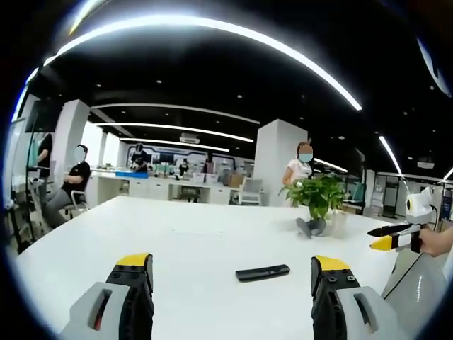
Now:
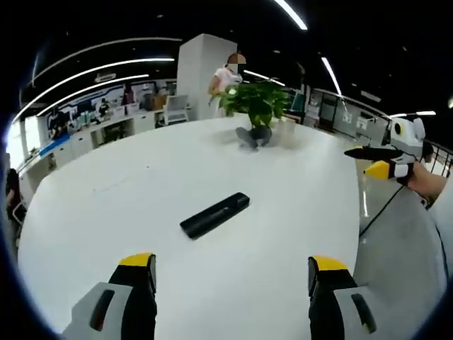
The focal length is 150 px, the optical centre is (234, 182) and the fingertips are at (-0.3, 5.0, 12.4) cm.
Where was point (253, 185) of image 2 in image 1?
[297, 263]
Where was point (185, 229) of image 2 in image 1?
[238, 275]
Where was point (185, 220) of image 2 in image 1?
[240, 270]
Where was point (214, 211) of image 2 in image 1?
[262, 271]
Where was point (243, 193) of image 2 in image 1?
[287, 265]
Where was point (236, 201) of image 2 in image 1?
[279, 269]
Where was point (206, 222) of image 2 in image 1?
[254, 275]
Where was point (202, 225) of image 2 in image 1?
[251, 276]
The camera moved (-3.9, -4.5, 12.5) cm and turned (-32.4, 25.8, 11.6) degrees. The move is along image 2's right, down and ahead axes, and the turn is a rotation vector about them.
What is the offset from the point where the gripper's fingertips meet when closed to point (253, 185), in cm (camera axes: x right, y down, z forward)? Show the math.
Match in image 1: (297, 263)
Lens distortion: too large to triangulate
Estimated depth: about 38.0 cm
Right of the camera = (x - centre x) * depth / focal length = (253 - 234) * 38.0 / 150 = 4.8 cm
Down from the camera = (y - centre y) * depth / focal length = (185 - 182) * 38.0 / 150 = 0.8 cm
From the fingertips = (right, down, depth) - fingertips = (4.8, 0.8, 38.0) - (-0.3, 5.0, 12.4) = (5.1, -4.2, 25.6) cm
Would closing now pinch that exact spot? no
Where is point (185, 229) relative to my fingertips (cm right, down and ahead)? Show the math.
Match in image 1: (238, 275)
Lens distortion: too large to triangulate
Estimated depth: about 23.4 cm
Right of the camera: about -8.2 cm
Down from the camera: about 7.9 cm
From the fingertips = (right, down, depth) - fingertips = (-8.2, 7.9, 23.4) - (-0.3, 5.0, 12.4) = (-7.9, 2.9, 11.0) cm
Would closing now pinch that exact spot? no
